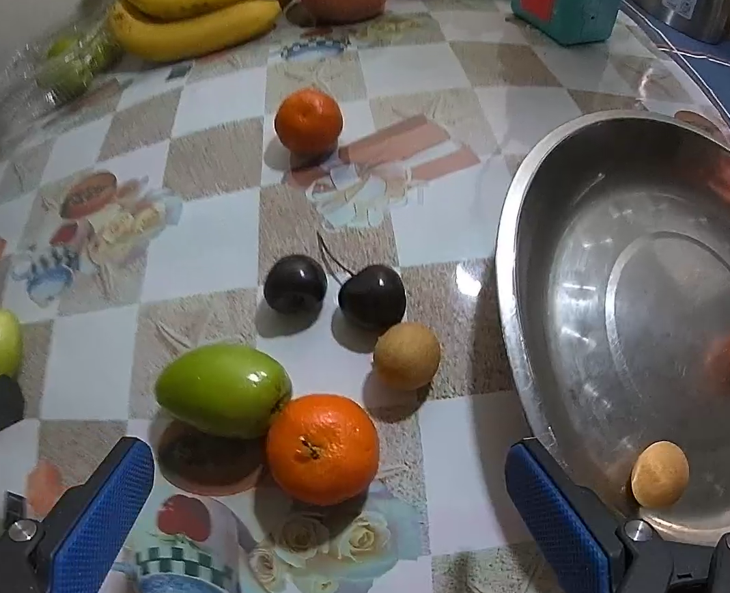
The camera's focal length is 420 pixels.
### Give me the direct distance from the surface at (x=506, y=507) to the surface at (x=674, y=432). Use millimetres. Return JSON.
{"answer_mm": 88}

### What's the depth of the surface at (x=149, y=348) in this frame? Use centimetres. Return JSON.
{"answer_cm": 18.5}

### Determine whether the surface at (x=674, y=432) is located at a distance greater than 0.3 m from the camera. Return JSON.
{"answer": false}

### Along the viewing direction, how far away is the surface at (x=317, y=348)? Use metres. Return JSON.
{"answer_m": 0.177}

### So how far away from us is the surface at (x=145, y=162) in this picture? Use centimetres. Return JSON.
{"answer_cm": 24.4}

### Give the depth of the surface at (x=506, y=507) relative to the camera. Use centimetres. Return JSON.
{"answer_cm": 14.1}

